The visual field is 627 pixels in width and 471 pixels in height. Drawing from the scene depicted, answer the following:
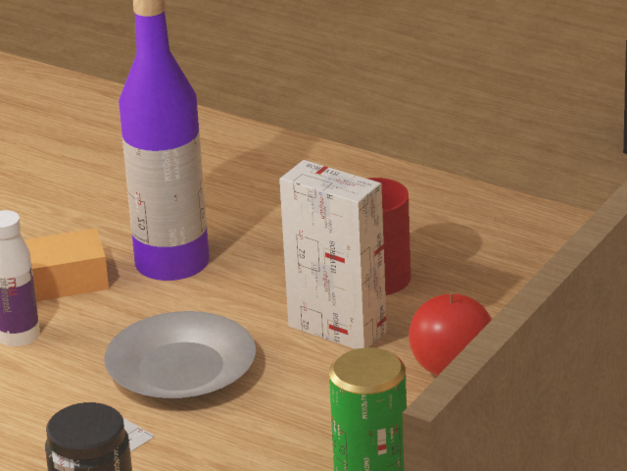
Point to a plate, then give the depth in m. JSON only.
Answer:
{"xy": [179, 354], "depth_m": 2.362}

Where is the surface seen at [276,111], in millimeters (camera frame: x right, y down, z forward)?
(-70, -235, 4696)

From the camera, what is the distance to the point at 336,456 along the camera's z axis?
2.159 metres

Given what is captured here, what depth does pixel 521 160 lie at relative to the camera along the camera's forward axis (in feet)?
14.765

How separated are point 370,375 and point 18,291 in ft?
1.370

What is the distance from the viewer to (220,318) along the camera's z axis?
2.386m

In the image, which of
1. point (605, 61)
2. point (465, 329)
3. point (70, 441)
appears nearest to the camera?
point (70, 441)

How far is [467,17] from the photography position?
498.9 centimetres

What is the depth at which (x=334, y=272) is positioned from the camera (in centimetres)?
233.0

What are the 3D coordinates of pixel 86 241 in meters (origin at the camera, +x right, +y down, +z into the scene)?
(-0.227, 0.006, 2.476)

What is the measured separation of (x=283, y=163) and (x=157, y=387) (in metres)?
0.427

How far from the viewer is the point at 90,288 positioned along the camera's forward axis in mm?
2467

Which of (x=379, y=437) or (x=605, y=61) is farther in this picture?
(x=605, y=61)

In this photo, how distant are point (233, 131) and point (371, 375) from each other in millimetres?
671

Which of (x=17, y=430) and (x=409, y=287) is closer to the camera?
(x=17, y=430)

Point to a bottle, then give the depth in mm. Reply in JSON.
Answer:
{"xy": [163, 156], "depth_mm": 2404}

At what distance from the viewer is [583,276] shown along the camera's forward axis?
1.676 m

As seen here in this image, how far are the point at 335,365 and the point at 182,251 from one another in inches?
14.93

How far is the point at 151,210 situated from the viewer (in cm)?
243.9
